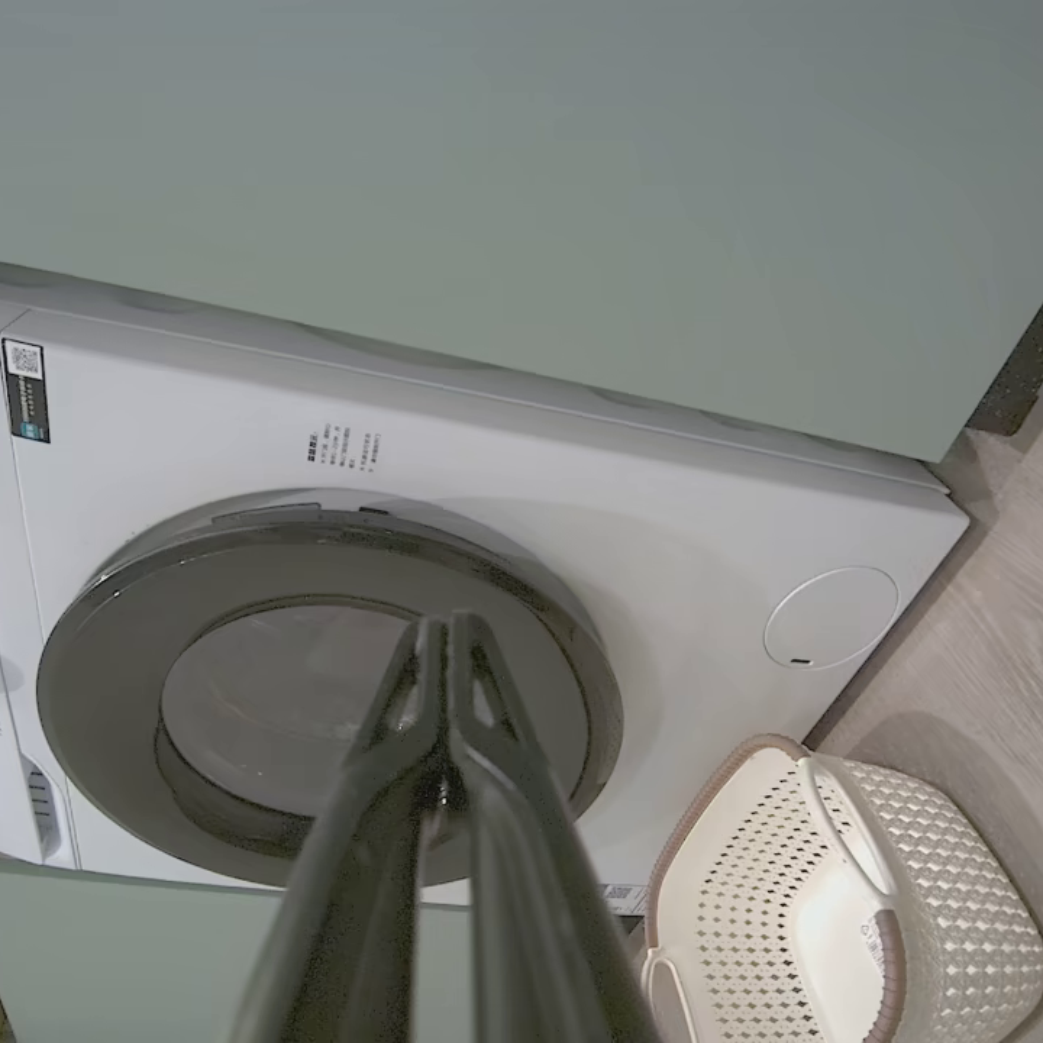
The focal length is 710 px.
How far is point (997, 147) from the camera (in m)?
0.392
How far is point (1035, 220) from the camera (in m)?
0.415
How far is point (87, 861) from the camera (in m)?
0.752
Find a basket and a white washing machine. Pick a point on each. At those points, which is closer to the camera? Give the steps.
Basket: at (839, 929), depth ≈ 62.5 cm
White washing machine: at (183, 487), depth ≈ 48.1 cm
Comparison: 48.1 < 62.5
Closer to the camera: white washing machine
